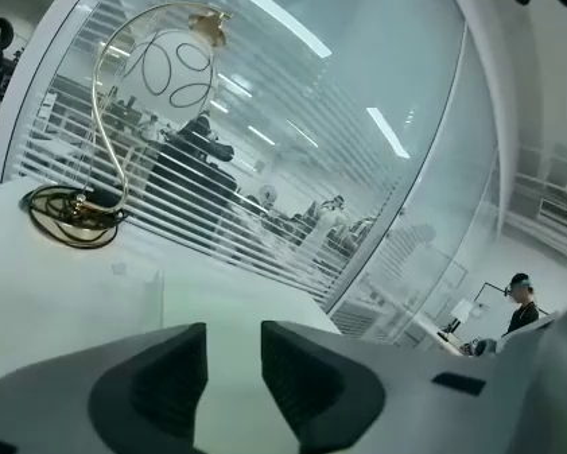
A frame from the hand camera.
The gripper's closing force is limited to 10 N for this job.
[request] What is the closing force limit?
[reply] 10 N
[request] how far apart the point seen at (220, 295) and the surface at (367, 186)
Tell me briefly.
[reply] Looks like 54.7 cm.
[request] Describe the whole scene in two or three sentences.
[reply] A gripper with two dark fingers points over a pale tabletop, with a curved gold-coloured stand and a coil of dark cable near a glass partition. Through the glass and its blinds, a busy room with equipment and ceiling lights can be seen. A person in dark clothing is off to the right.
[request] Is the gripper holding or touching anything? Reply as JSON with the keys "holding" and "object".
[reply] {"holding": false, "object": null}
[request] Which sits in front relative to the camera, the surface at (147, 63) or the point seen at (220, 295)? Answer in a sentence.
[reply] That's the surface at (147, 63).
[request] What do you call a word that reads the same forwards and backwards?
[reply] A palindrome
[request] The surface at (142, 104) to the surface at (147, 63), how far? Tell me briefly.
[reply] About 4.9 cm, straight-line.
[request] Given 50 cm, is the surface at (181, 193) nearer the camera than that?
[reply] Yes.
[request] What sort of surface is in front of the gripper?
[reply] A pale, whitish tabletop
